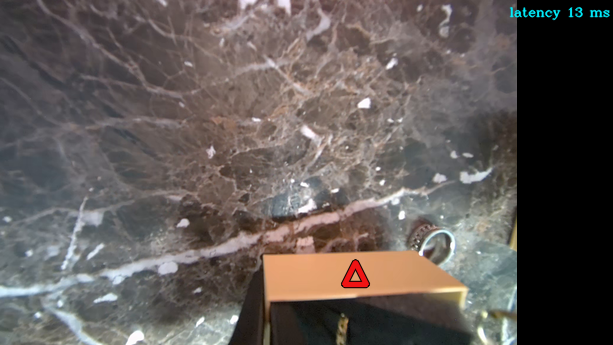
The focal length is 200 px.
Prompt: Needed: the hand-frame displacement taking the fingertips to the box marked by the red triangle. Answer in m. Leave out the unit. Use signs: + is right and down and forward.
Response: [0.04, -0.01, -0.01]

